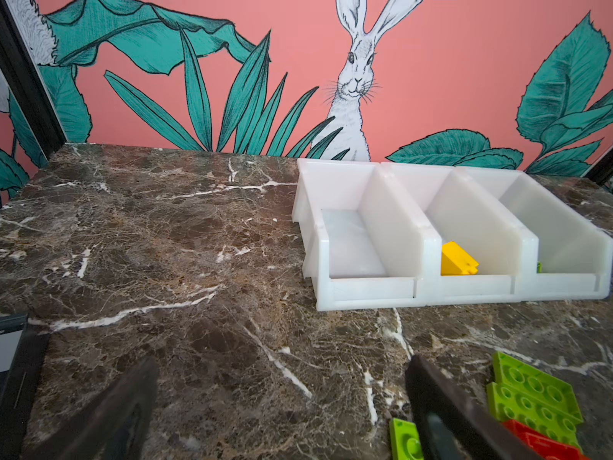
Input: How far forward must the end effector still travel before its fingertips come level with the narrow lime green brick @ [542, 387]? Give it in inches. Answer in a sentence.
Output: In the pointing direction, the distance still to close between the jaws and the narrow lime green brick @ [542, 387] is 3.4in.
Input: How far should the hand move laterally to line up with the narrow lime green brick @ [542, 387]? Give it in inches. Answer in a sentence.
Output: The off-center distance of the narrow lime green brick @ [542, 387] from the gripper centerline is 9.8in to the right.
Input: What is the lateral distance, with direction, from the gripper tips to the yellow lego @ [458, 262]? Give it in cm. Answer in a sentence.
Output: The sideways correction needed to align the end effector with the yellow lego @ [458, 262] is 21.9cm to the right.
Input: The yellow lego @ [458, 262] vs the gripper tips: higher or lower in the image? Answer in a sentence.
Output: In the image, the yellow lego @ [458, 262] appears higher than the gripper tips.
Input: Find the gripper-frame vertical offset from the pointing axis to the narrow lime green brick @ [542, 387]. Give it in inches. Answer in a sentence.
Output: The up/down offset of the narrow lime green brick @ [542, 387] from the tool axis, in gripper coordinates, is 5.9in down.
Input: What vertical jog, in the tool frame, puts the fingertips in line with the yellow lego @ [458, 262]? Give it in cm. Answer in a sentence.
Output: The TCP, moving up or down in the gripper frame to center on the yellow lego @ [458, 262], needs to go 9.2cm down.
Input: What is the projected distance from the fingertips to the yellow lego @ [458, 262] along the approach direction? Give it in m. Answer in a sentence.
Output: The forward offset of the yellow lego @ [458, 262] from the gripper's fingertips along the tool axis is 0.192m.
